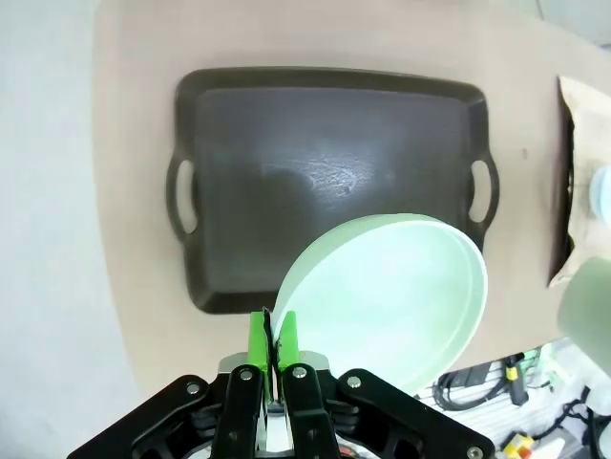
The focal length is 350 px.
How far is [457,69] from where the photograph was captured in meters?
0.404

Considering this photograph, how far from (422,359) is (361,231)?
10.4cm

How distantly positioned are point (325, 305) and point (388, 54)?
13.95 inches

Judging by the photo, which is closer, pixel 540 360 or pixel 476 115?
pixel 476 115

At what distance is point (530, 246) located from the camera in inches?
18.98

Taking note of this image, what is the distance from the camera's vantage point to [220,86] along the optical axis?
0.372 metres

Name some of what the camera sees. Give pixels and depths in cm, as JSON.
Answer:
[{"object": "pale green bowl", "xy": [391, 296], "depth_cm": 18.4}, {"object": "empty dark tray", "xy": [334, 172], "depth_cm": 41.4}]

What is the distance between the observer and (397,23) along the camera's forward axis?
0.382m

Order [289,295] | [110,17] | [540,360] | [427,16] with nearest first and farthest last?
[289,295], [110,17], [427,16], [540,360]

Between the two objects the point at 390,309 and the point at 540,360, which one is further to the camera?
the point at 540,360

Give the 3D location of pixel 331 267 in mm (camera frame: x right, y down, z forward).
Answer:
(17, 15, 172)

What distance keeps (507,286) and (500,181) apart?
0.174 m

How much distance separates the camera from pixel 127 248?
40.8 centimetres

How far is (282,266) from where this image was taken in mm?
431

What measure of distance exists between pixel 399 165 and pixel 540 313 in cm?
40.5

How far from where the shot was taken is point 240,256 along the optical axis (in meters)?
0.422

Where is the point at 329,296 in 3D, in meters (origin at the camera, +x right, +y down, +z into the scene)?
(0.017, 0.031, 0.178)

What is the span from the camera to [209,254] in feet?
1.366
